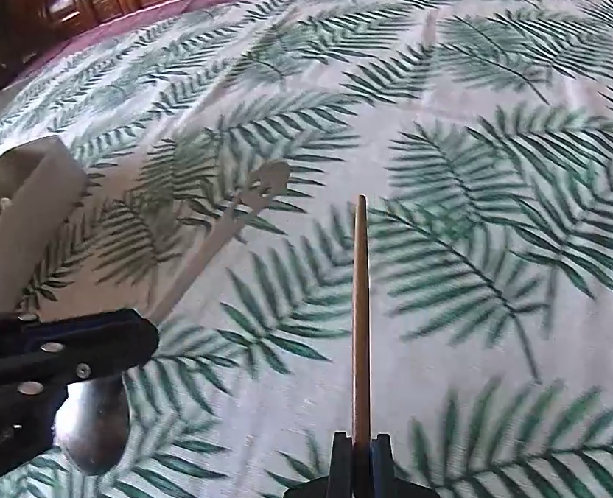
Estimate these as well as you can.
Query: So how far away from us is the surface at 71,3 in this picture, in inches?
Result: Somewhere near 55.7 in.
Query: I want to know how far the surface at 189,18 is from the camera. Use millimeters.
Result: I'd estimate 620 mm.
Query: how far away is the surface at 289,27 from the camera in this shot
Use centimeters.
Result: Roughly 46.7 cm.
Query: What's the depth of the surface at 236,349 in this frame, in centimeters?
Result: Somewhere near 21.3 cm.
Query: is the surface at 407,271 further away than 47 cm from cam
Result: Nope.
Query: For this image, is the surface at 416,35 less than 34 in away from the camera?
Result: Yep.
